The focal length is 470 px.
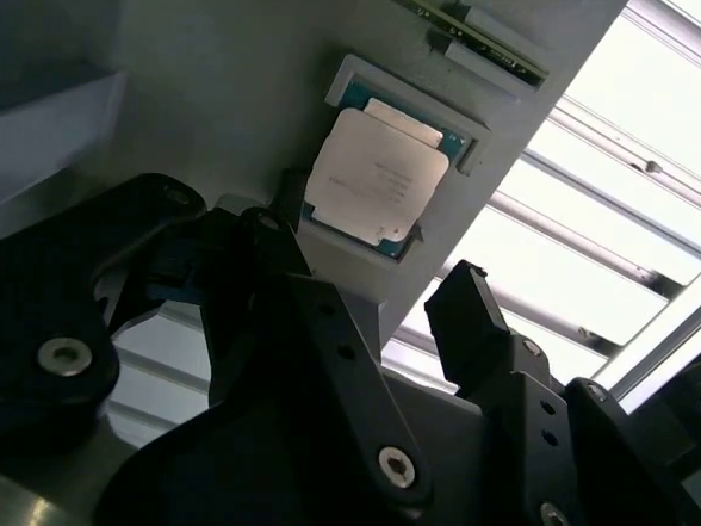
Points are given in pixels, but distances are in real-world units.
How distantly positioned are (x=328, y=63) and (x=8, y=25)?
11.0 centimetres

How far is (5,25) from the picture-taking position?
0.158 metres

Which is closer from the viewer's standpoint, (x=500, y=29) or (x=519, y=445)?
(x=519, y=445)

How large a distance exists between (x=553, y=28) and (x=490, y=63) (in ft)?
0.115

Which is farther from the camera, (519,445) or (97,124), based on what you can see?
(97,124)

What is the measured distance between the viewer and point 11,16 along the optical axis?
0.513 ft

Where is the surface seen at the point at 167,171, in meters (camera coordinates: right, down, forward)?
(-0.072, -0.036, 0.183)

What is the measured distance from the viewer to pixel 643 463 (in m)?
0.091

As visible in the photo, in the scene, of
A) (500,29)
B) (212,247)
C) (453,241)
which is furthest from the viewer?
(453,241)

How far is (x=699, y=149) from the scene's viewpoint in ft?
0.603

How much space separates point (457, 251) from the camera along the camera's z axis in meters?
0.205

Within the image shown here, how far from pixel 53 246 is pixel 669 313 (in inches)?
9.71

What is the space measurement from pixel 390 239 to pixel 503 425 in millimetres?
102

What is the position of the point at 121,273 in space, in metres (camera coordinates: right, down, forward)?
(-0.042, 0.002, 0.085)

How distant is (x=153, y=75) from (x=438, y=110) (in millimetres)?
101

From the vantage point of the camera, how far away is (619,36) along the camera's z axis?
0.164 metres

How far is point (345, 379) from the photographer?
0.072 meters

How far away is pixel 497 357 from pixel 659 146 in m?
0.126

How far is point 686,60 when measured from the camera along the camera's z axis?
168mm

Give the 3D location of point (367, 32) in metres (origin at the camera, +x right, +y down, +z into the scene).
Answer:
(0.006, -0.077, 0.158)

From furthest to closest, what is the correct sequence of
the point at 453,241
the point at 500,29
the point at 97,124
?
the point at 453,241 > the point at 97,124 > the point at 500,29

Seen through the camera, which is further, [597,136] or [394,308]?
[394,308]

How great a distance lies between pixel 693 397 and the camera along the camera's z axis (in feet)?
4.367
